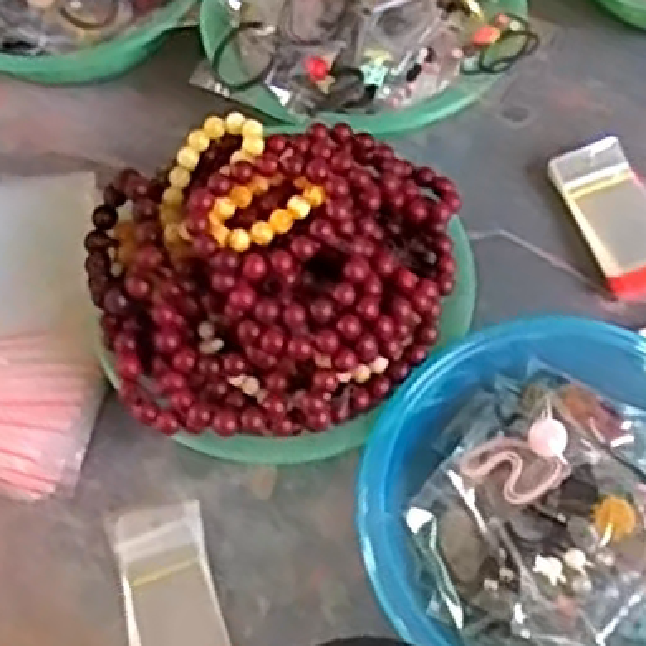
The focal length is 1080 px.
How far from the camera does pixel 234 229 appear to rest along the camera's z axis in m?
0.612

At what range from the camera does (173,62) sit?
0.861 meters

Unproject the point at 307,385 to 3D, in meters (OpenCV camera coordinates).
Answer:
(-0.009, 0.035, 0.629)

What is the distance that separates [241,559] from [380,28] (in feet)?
1.243

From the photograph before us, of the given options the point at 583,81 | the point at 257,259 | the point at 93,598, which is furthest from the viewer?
the point at 583,81

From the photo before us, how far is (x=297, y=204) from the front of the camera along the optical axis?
0.618m

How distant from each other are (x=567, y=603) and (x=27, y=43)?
0.544 metres

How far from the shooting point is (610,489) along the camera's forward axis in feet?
1.974

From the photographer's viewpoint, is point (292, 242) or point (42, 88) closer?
point (292, 242)

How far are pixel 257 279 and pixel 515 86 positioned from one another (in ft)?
1.107

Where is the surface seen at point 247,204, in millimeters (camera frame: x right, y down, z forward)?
(-45, -70, 634)

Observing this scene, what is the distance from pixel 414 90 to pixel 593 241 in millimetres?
166

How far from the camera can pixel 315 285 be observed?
0.640 metres

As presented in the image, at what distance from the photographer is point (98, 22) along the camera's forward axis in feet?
2.639

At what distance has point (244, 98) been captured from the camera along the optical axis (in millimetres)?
762

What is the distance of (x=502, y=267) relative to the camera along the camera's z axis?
76.1 cm

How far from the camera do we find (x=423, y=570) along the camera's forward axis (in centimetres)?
64.2

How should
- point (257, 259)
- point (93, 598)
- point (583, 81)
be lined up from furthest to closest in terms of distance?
point (583, 81)
point (93, 598)
point (257, 259)

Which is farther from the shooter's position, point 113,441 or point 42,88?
point 42,88

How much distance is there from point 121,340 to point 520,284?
0.281m

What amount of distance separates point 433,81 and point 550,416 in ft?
0.916

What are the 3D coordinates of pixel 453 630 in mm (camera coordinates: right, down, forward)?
(72, 168, 614)
